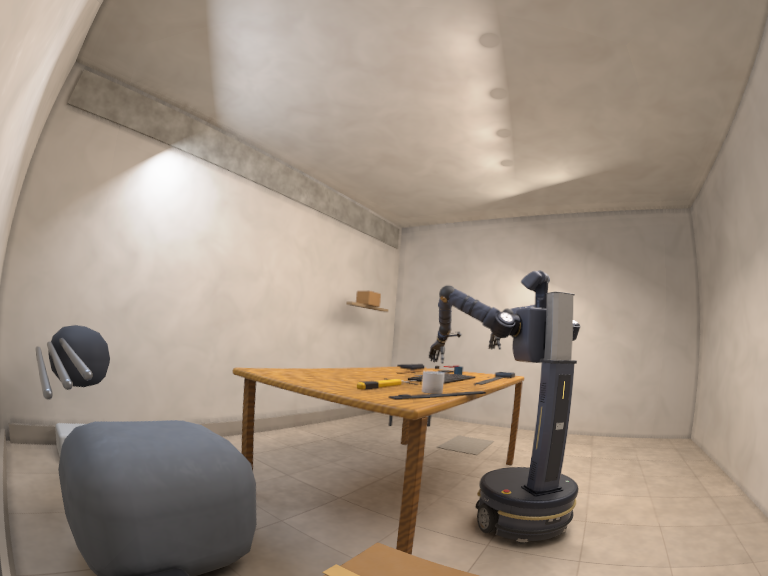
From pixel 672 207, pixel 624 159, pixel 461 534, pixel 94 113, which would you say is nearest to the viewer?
pixel 461 534

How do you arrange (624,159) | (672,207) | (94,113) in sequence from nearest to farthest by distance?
(94,113) → (624,159) → (672,207)

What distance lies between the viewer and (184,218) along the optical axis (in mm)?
2461

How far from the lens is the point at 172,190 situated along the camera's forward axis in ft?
7.732

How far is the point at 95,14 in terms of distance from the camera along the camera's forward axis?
1153mm

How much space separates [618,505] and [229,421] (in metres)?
2.979

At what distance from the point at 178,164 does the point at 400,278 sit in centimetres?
336.6

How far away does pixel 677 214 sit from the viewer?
3.112m

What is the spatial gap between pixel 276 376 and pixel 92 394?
4.904 ft

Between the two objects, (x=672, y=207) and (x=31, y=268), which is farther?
(x=672, y=207)

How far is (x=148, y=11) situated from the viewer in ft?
4.245

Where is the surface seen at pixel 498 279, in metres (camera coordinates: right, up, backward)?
(1.414, 0.105, -4.278)

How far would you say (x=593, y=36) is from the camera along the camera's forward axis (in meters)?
1.371

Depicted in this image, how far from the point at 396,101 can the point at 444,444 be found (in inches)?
116.08

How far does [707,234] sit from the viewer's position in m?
2.521

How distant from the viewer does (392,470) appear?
2391 mm

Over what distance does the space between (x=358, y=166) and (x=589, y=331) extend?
10.061 ft

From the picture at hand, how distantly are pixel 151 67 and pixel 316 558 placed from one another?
119.36 inches

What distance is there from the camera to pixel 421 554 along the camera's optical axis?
1.280 meters

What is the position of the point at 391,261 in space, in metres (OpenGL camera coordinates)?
(0.104, 0.367, -4.957)

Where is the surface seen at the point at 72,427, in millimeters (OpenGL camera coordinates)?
(-1918, -859, -1498)

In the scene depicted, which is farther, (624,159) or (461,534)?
(624,159)

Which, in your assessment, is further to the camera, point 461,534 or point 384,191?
point 384,191
